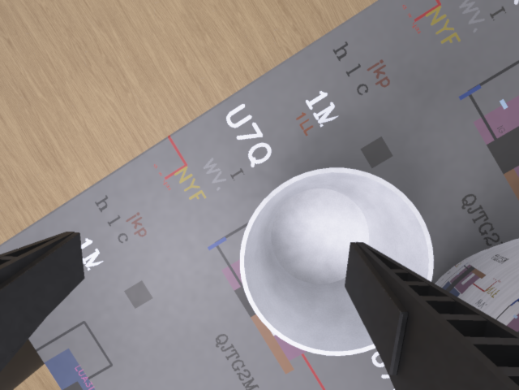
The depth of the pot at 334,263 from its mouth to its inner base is 2.8 inches.
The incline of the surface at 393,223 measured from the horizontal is 80°.
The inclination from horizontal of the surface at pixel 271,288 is 80°.
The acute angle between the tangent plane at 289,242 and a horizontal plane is 0°.
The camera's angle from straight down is 6°.
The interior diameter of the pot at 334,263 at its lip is 3.9 inches.
